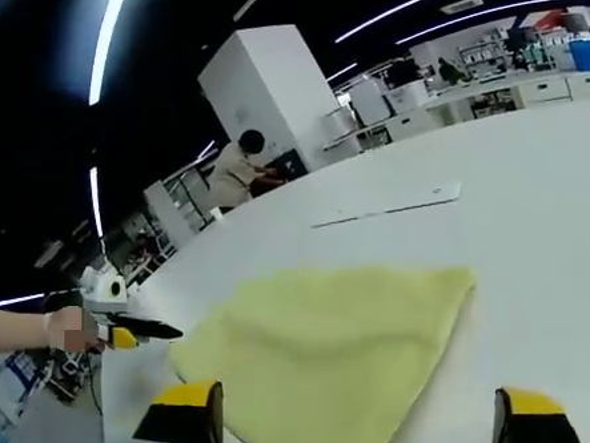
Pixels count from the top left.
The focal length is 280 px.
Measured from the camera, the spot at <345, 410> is 15 cm away.
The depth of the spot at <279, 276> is 41 cm.
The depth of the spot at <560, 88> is 112 cm.
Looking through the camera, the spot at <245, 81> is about 277 cm away.
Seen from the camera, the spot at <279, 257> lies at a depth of 51 cm.
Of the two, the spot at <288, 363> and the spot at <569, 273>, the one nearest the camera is the spot at <569, 273>.
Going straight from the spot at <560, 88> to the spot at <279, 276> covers 218 cm.
